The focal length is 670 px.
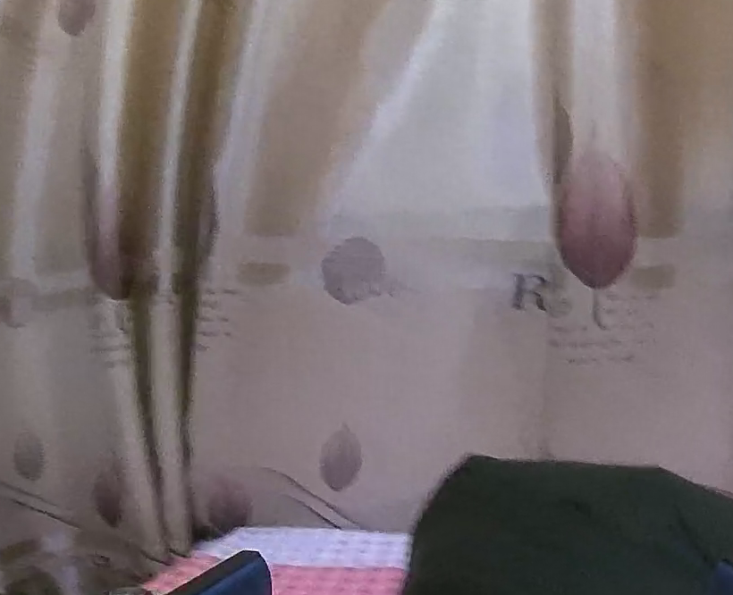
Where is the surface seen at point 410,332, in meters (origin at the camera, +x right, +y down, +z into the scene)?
(0.050, 0.040, 0.764)

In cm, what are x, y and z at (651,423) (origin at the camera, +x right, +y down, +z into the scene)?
(30.2, 13.0, 66.1)

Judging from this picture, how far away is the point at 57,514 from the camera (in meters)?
0.90

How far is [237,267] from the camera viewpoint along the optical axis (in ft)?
2.48

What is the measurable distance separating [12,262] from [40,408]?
21.8 centimetres

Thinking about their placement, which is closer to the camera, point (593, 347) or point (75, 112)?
point (593, 347)

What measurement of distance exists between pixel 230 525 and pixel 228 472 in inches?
2.82

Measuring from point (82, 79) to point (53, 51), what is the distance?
0.446 ft

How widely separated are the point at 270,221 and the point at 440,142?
0.21 meters

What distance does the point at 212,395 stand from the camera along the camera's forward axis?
76.6 centimetres

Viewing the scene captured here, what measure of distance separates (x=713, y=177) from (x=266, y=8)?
0.54 m

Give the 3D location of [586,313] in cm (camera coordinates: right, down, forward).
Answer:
(21.9, 1.3, 64.6)

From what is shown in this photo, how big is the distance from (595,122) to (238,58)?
0.41m

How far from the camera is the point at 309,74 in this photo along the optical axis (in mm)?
763

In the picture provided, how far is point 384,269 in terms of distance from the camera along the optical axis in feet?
2.53

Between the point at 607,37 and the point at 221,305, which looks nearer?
the point at 607,37

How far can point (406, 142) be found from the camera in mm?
762

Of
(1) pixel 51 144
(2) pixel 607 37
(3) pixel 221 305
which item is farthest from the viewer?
(1) pixel 51 144

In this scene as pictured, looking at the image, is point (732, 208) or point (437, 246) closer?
point (732, 208)

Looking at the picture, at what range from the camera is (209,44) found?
77.3 centimetres

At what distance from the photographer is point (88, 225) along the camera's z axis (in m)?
0.78

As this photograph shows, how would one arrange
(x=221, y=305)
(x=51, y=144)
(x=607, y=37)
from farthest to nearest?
1. (x=51, y=144)
2. (x=221, y=305)
3. (x=607, y=37)

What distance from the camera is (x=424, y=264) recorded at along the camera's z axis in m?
0.76
